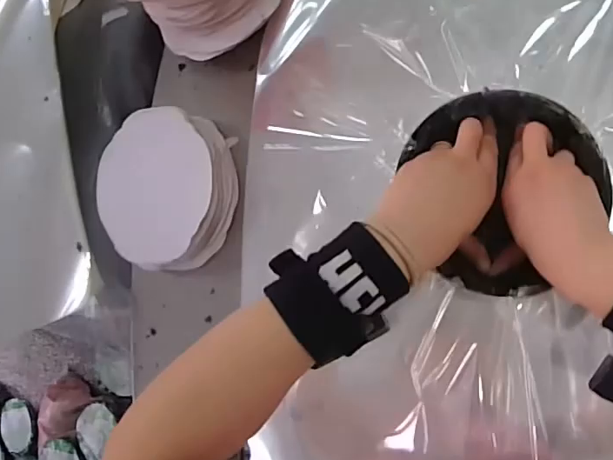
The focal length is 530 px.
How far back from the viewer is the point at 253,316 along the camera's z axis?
1.107 ft

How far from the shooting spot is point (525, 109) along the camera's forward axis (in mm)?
412

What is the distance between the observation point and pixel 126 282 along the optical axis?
1.775ft

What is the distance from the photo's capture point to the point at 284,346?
0.336 metres

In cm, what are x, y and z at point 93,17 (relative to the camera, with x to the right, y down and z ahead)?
(-27.5, -23.1, 57.1)

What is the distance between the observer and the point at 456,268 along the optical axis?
406 millimetres

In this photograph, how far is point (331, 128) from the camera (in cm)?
45.8

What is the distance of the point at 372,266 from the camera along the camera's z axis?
343mm

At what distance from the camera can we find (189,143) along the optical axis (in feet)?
1.607

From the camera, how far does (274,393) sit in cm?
33.9
